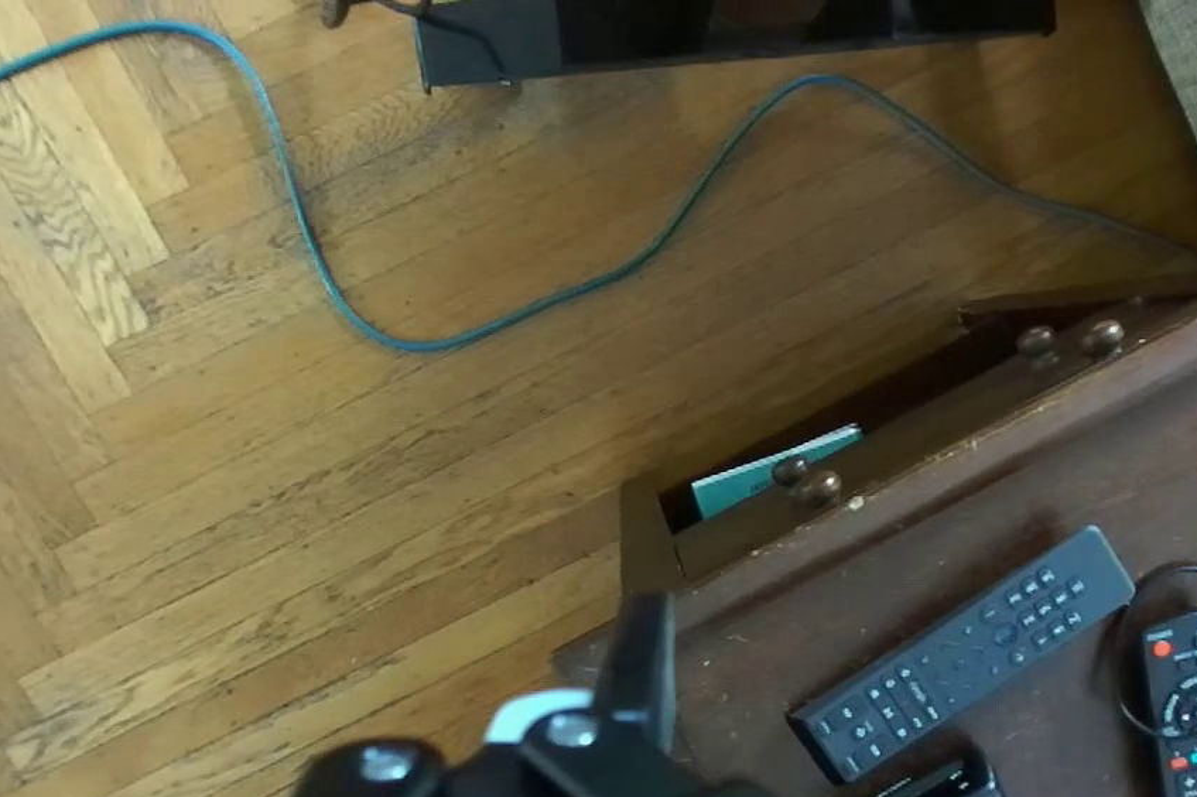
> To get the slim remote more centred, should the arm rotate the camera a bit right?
yes
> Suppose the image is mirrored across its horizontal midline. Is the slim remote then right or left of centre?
right
